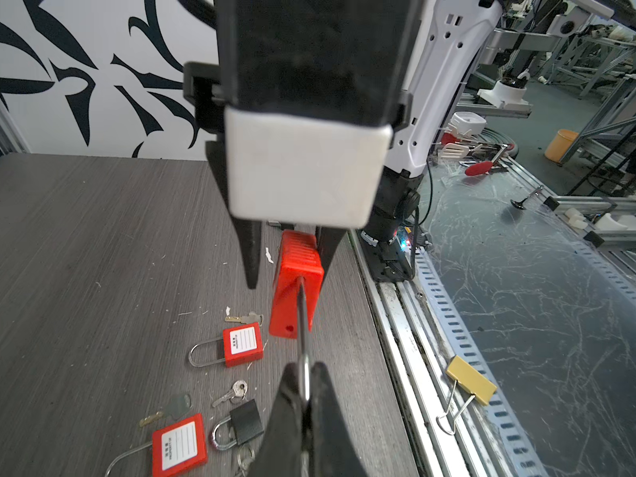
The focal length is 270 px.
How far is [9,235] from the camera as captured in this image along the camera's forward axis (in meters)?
0.401

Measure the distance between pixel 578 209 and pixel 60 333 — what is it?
3.301 feet

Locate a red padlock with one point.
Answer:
(294,289)

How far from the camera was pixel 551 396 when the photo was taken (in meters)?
0.365

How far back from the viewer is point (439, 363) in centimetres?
37.4

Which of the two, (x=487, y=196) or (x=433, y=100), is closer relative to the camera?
(x=433, y=100)

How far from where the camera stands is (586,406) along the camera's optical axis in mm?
362

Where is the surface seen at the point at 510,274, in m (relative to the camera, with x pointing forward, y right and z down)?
(0.502, 0.344, 0.059)

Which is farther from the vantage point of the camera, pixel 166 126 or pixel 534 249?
pixel 166 126

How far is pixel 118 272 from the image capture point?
1.275 feet

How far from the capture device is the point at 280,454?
0.062 m

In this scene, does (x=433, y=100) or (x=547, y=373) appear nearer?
(x=433, y=100)

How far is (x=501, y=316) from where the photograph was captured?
43.9 centimetres

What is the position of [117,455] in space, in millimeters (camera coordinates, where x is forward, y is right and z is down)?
(259, -198, 198)

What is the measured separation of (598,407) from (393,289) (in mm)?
274

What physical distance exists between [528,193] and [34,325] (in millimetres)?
992

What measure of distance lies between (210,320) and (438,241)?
0.433 m

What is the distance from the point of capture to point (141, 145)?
0.635 metres
